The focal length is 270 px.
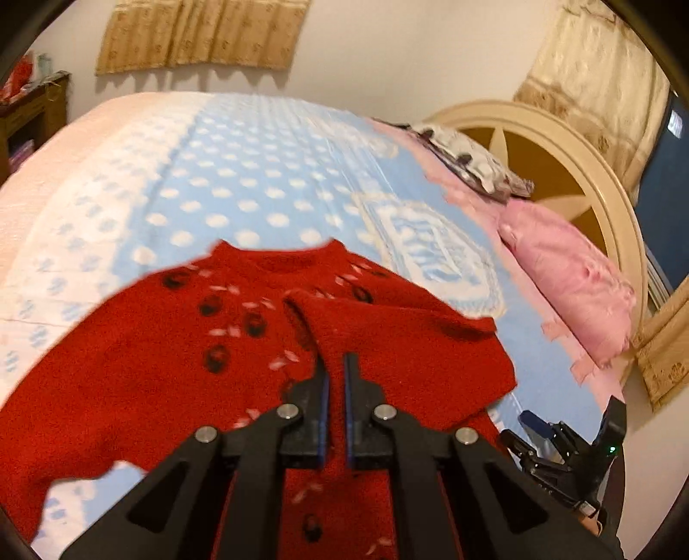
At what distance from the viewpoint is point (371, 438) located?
0.07 meters

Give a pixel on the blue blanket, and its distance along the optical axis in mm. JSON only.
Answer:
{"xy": [257, 185], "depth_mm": 416}

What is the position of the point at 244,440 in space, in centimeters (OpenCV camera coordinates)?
(-2.7, 4.3, 6.6)

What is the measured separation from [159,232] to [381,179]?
501 millimetres

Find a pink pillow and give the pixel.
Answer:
[569,275]

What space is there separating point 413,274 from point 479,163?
0.81 metres

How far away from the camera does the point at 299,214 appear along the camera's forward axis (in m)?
0.40

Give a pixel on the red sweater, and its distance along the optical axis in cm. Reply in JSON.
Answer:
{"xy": [142, 357], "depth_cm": 18.7}

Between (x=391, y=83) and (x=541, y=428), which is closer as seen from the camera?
(x=541, y=428)

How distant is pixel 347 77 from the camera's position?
153.1 cm

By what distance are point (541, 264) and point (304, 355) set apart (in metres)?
0.66

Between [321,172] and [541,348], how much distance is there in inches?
22.28

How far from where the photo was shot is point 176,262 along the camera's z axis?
27.1 centimetres

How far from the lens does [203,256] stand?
28.1cm

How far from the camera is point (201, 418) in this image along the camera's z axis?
17.8 centimetres

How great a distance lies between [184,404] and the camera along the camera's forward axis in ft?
0.59

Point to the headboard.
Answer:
[559,141]

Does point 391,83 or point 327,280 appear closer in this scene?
point 327,280

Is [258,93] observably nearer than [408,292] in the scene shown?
No

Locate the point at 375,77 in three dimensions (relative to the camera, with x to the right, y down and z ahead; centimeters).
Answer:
(31.1, -172.8, 155.7)

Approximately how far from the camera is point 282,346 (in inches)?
9.96
